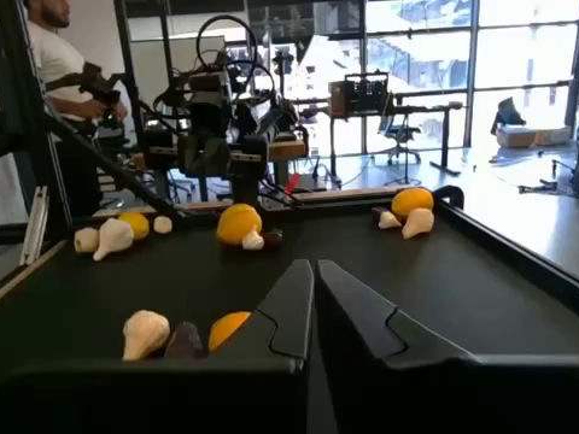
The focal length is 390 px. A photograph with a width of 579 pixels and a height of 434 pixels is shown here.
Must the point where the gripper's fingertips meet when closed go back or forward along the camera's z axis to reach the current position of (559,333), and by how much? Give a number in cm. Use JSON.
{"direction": "forward", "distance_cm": 27.8}

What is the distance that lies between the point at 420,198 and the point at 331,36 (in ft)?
12.23

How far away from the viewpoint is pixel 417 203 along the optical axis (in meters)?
0.69

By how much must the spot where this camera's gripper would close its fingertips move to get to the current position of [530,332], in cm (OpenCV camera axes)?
(23.1, 9.6, 28.3)

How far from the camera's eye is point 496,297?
1.493 ft

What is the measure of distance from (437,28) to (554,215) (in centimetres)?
224.1

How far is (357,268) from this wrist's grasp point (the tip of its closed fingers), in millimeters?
453

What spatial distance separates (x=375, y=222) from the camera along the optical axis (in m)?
0.72

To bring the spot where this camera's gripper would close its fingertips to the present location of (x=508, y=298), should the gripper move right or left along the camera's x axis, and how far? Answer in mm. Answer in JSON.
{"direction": "right", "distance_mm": 243}

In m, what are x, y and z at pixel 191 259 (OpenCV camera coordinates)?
(-0.154, 0.067, 0.614)

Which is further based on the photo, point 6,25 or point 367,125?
point 367,125

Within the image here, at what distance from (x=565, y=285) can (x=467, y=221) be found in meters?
0.21

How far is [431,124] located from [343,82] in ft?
3.64

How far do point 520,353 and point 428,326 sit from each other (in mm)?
84

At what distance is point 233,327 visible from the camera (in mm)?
352

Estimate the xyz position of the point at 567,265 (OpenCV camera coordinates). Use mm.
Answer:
(1543, 270, 2193)

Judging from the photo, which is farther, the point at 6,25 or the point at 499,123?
the point at 499,123

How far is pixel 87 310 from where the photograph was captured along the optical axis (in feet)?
1.58

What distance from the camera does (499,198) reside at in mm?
3351

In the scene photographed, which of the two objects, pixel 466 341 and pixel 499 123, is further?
pixel 499 123

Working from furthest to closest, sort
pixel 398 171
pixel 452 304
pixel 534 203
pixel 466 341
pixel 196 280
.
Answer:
pixel 398 171 → pixel 534 203 → pixel 196 280 → pixel 452 304 → pixel 466 341

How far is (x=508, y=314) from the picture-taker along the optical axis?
42.3cm

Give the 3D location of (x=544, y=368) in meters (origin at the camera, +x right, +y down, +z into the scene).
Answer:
(0.024, 0.014, 0.037)

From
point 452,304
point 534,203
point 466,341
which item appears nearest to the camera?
point 466,341

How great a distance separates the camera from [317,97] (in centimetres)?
403.6

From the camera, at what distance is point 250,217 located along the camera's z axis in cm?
64.9

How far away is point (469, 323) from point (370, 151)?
3.61 m
